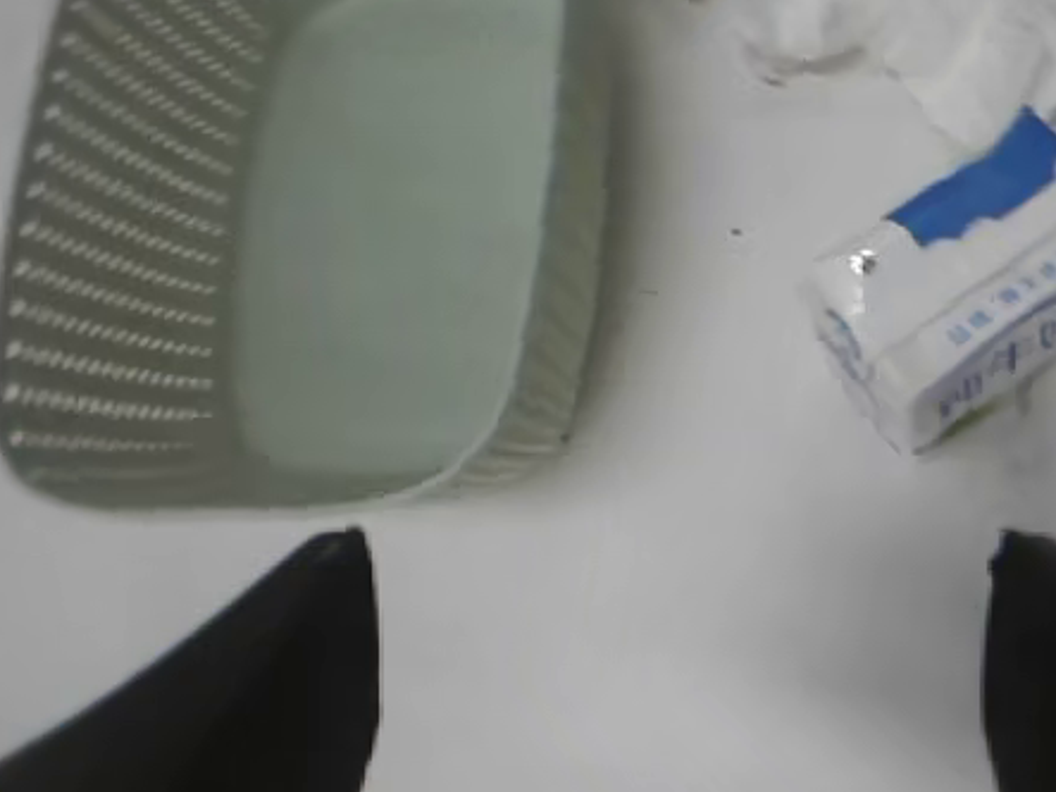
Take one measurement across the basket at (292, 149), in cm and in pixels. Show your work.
True size ≈ 16.4 cm
Opposite edges: (27, 138), (604, 138)
Size in the image = 604 − 27 = 577 px
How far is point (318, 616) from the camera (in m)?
0.102
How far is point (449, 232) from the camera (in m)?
0.394
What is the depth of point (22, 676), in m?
0.386
